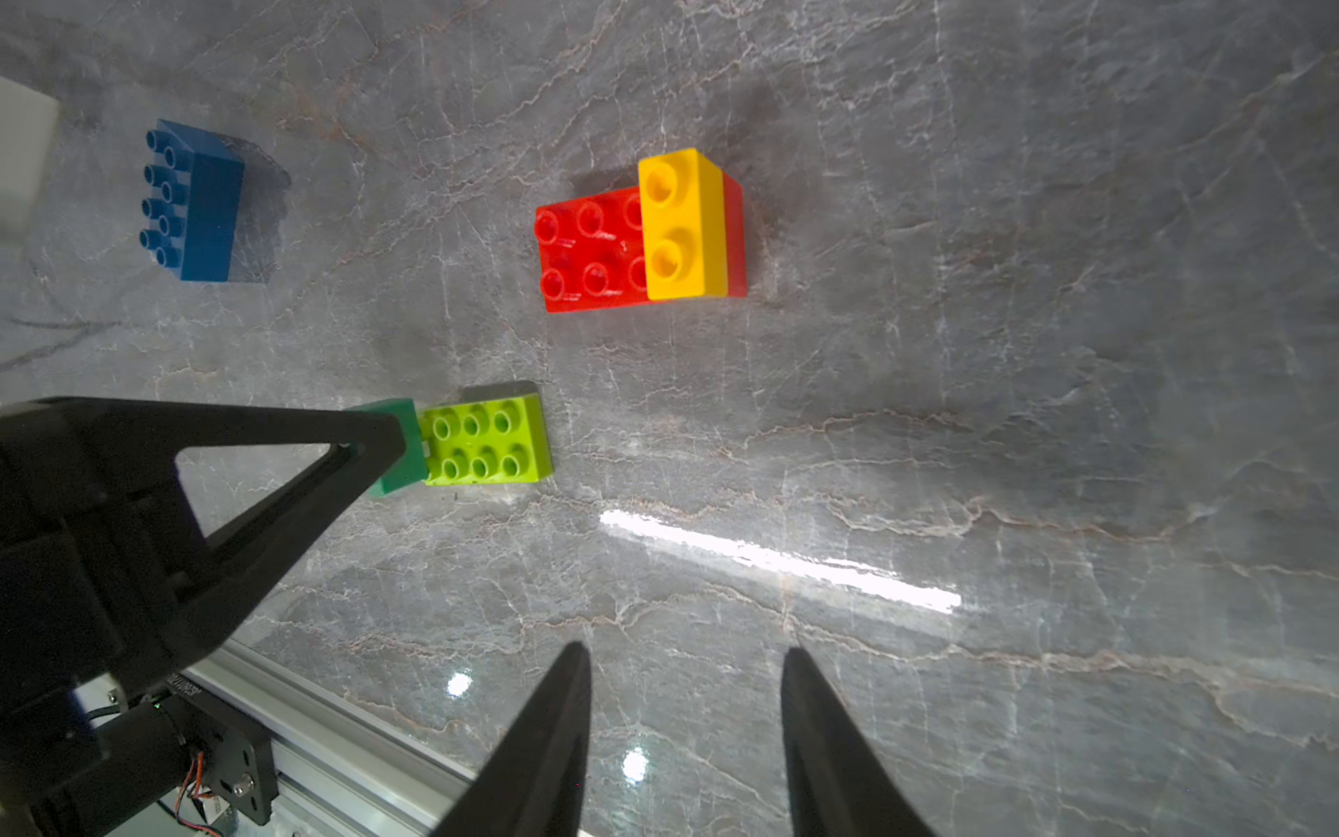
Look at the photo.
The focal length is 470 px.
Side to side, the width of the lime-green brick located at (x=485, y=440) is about 31 mm.
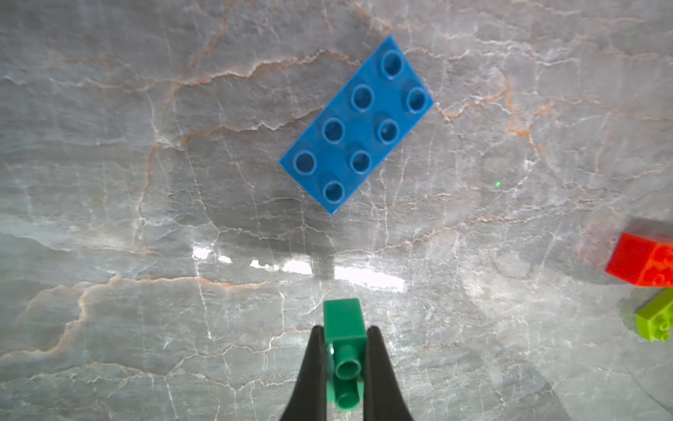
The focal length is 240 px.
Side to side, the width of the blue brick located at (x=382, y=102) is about 31 mm.
